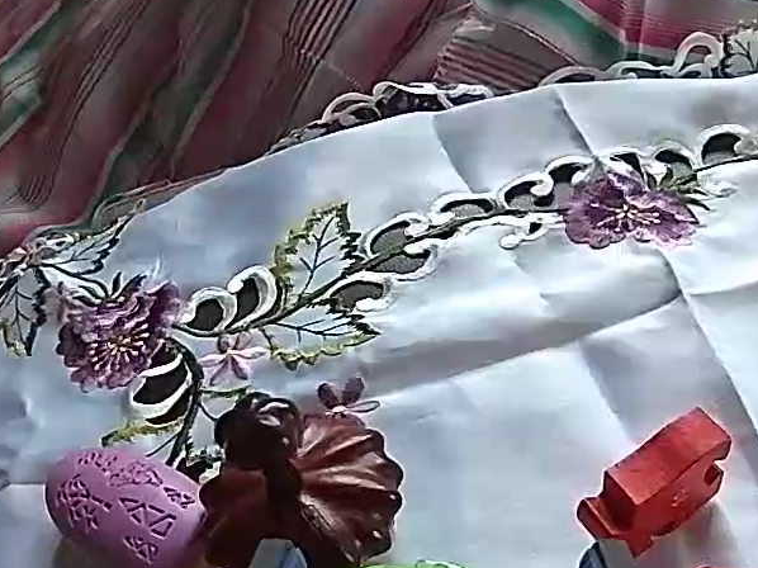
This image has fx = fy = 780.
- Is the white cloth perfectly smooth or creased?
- Creased, with fold lines
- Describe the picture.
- A purple egg-shaped object, a shiny brown ridged object and a red block sit on a white cloth embroidered with flowers and leaves, with a striped fabric behind it.
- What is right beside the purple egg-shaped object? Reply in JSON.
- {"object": "purple egg-shaped object", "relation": "next to", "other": "dark brown ridged object"}
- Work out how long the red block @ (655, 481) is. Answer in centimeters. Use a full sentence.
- Judging from the image, the red block @ (655, 481) is about 5.1 centimetres long.
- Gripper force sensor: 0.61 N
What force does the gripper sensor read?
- 0.61 N
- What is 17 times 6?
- 17 times 6 is 102.
